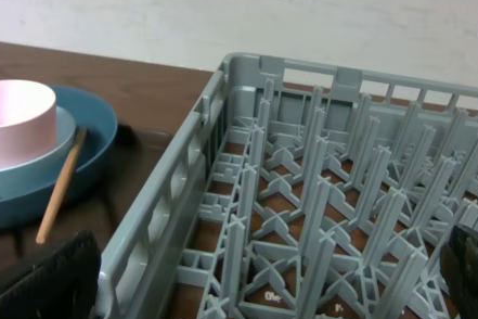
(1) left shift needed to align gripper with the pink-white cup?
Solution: Yes
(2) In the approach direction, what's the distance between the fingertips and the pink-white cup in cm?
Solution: 20.4 centimetres
